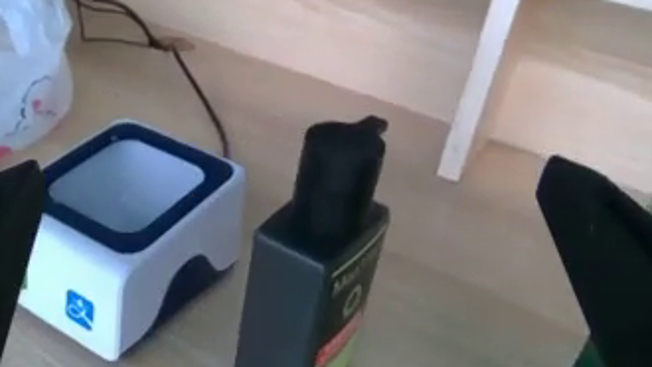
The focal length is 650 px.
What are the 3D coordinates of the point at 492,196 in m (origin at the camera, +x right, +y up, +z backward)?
(0.123, -0.010, -0.502)

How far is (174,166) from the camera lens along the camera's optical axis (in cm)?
34.0

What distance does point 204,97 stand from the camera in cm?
56.3

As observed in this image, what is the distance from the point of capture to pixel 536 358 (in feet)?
1.18

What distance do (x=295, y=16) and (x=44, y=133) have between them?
0.28m

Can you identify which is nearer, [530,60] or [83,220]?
[83,220]

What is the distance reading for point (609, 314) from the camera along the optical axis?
0.345ft

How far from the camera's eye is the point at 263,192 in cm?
45.4

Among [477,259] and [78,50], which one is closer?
[477,259]

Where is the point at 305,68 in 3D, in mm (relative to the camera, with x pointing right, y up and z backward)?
(-22, 115, -650)

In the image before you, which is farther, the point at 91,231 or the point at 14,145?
the point at 14,145

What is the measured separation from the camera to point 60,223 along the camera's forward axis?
0.29 metres

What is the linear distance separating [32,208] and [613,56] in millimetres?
494

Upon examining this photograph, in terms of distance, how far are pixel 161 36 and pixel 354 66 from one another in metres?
0.22

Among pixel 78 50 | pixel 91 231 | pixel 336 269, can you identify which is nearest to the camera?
pixel 336 269

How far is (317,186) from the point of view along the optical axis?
0.24 meters

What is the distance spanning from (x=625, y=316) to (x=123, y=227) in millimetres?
239

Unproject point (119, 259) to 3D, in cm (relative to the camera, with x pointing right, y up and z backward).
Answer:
(-9.2, -3.4, -27.8)

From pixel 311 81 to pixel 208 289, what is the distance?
327mm

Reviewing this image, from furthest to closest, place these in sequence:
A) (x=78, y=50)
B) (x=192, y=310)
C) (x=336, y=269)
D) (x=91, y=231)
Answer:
(x=78, y=50) → (x=192, y=310) → (x=91, y=231) → (x=336, y=269)

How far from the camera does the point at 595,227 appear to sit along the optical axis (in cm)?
10.9

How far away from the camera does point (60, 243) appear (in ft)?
0.93

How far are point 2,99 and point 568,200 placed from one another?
0.40 metres
